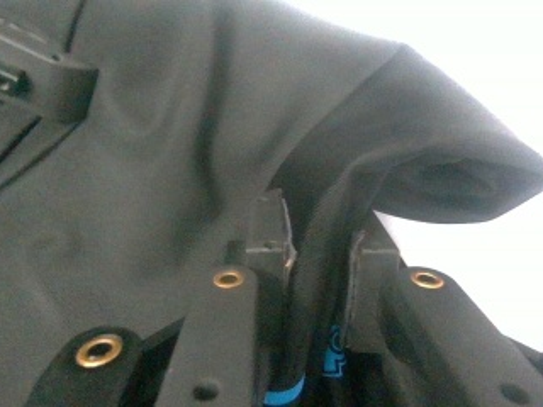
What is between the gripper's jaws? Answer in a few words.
a fold of dark fabric
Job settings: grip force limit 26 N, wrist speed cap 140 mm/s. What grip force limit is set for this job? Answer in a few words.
26 N
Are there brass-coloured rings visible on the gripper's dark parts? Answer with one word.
Yes
What distance is the cloth at [148, 185] from the camera at in centimetres? A rough figure will do. Return JSON.
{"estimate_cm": 14}
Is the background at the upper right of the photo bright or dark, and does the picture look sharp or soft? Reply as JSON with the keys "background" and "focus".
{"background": "bright", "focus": "soft"}
If you measured from the camera, would the spot at pixel [472, 182] or the spot at pixel [133, 83] be closer? Return JSON.
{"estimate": "spot at pixel [472, 182]"}
How far does the camera sit from the spot at pixel [272, 221] in centimetres? A rough figure will do. Return JSON.
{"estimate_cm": 8}
